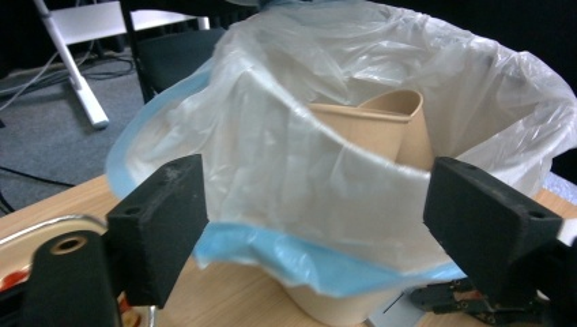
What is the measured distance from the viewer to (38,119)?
1460 mm

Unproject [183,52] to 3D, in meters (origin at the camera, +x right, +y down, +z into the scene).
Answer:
(-0.381, -0.401, 1.060)

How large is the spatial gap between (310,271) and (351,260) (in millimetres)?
24

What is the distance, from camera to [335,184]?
0.149m

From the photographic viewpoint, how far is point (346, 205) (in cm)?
15.1

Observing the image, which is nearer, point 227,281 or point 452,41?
point 452,41

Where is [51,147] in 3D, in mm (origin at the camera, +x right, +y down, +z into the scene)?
(-1081, -73, 1332)

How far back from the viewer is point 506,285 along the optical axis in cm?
6.6

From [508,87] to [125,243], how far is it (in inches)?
10.14

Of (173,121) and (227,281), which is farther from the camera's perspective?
(227,281)

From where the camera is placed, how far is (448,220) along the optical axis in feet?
0.271

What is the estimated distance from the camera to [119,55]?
1.908m

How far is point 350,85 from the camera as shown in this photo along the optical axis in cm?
28.2

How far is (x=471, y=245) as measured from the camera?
75 mm

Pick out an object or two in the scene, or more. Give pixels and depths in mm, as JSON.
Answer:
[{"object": "shallow metal dish", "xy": [27, 239], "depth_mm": 321}]

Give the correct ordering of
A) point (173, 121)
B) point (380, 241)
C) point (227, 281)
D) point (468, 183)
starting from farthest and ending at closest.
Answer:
point (227, 281) > point (173, 121) > point (380, 241) > point (468, 183)

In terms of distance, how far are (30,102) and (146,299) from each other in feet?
6.608

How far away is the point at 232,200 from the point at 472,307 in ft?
0.829
